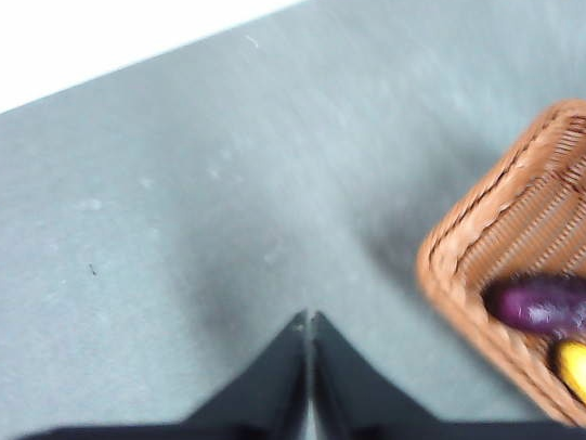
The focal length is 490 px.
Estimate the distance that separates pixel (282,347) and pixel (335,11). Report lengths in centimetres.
About 69.8cm.
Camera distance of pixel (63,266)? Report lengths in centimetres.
About 55.7cm.
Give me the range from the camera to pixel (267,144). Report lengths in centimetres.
About 62.1cm.
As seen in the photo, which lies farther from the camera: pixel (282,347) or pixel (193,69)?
Pixel (193,69).
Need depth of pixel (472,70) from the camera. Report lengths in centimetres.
About 65.5cm.
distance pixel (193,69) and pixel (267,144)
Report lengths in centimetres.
About 16.2cm.
